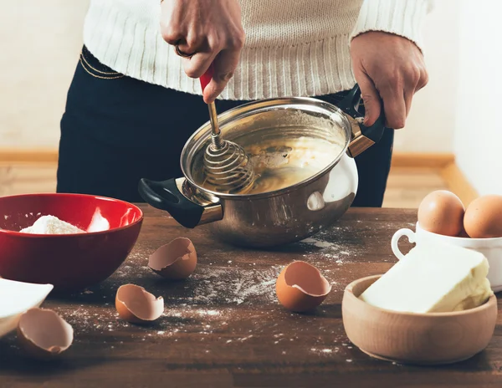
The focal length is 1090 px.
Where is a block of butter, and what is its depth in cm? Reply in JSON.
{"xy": [432, 280], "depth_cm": 92.3}
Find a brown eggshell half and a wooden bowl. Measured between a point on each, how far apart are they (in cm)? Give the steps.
Brown eggshell half: at (43, 333), depth ≈ 91.3 cm
Wooden bowl: at (415, 330), depth ≈ 88.7 cm
Offset across the image ≈ 30.7 cm
Depth offset = 91.3 - 88.7 = 2.6 cm
Straight-line distance = √(offset across the image² + depth offset²) = √(30.7² + 2.6²) = 30.8 cm
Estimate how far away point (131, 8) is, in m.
1.373
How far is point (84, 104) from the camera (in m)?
1.408
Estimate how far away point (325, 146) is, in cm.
120.5
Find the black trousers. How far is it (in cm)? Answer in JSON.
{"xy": [152, 135], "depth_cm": 138.9}
